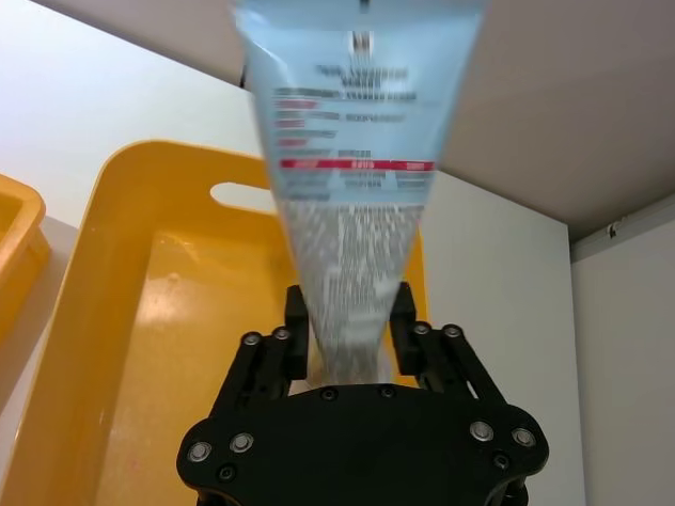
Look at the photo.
Depth order question: does the spot at pixel x=492, y=125 come after the spot at pixel x=429, y=335 going away from the camera? Answer yes or no.
yes
Which sits in front relative to the camera, the spot at pixel x=114, y=379 or the spot at pixel x=629, y=377?
I'd say the spot at pixel x=114, y=379.
Estimate the distance from the camera to the spot at pixel x=507, y=141.
Depth: 38.3 centimeters.
Measure how far the spot at pixel x=492, y=125 and the spot at pixel x=216, y=295 are from each other.
It's about 27.7 centimeters.
Farther one, the spot at pixel x=491, y=331 or the spot at pixel x=216, y=295?
That would be the spot at pixel x=491, y=331.
Quick check: how far is the spot at pixel x=114, y=379 from the spot at pixel x=629, y=377?
approx 46.7 centimeters
I want to know how far the spot at pixel x=429, y=335 is from the spot at pixel x=507, y=141.
About 29.1 centimeters.
